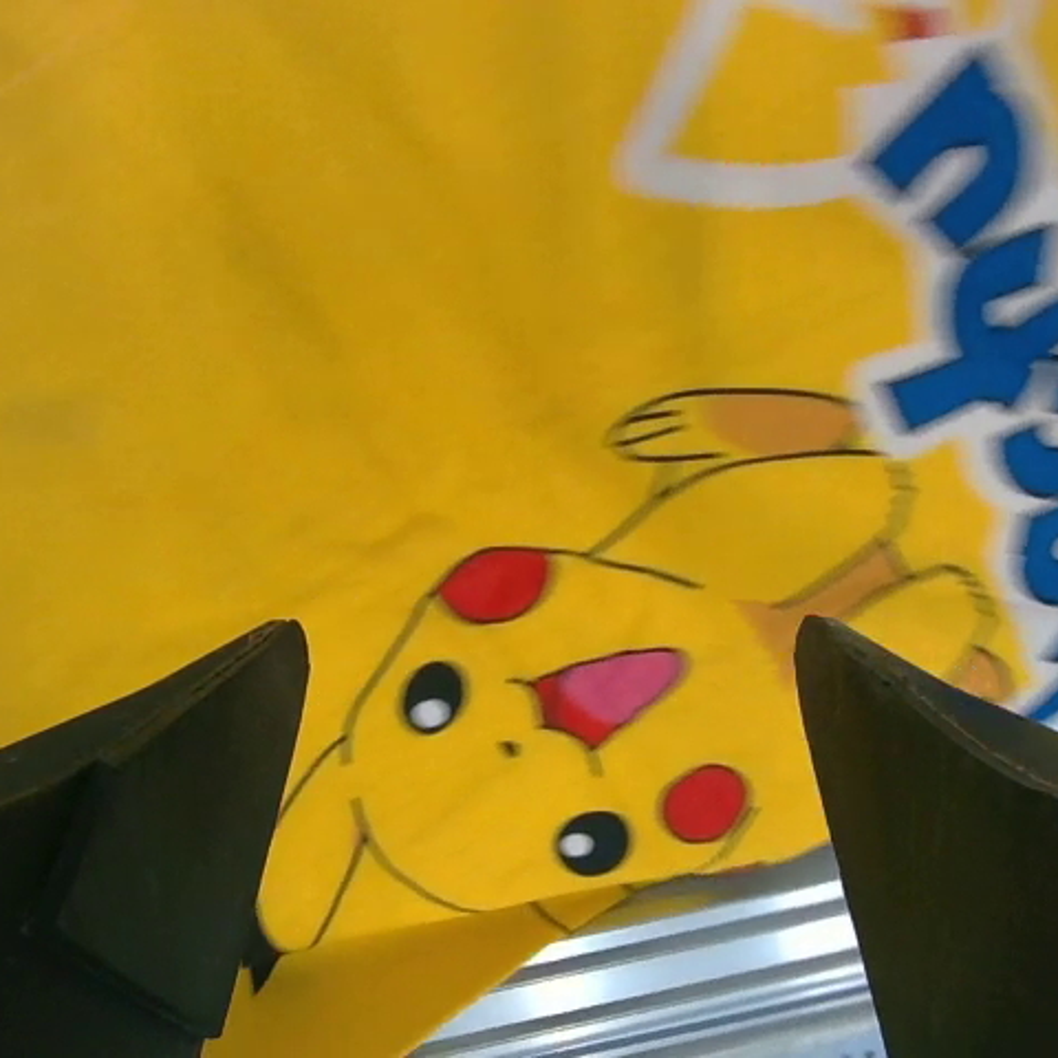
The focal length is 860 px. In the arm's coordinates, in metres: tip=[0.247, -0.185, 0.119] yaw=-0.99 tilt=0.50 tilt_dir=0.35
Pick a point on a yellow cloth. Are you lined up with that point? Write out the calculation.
Yellow cloth: at (439, 331)
Where the gripper would land: (504, 457)
Error right in the picture ≈ -0.017 m
Error up in the picture ≈ 0.036 m
Picture right, in the arm's axes = (cos(yaw), sin(yaw)) = (cos(-0.99), sin(-0.99)) = (0.549, -0.836)
Picture up, in the arm's axes = (-sin(yaw), cos(yaw)) = (0.836, 0.549)
Move = error right · picture right + error up · picture up = -0.017 · (0.549, -0.836) + 0.036 · (0.836, 0.549) = (0.021, 0.034) m
Target = tip + move = (0.247, -0.185) + (0.021, 0.034) = (0.268, -0.151) m
Distance to move = √(0.021² + 0.034²) = 0.040 m
Lined up (within 0.02 m)? 0.040 ≥ 0.02, so no
